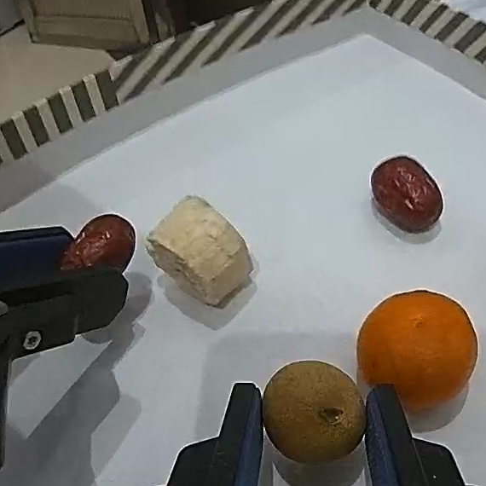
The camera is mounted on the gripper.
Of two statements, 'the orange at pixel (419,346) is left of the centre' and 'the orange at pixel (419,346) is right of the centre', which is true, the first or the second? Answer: The second.
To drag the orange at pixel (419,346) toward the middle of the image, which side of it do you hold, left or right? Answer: Left.
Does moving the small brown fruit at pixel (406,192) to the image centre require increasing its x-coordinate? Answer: No.
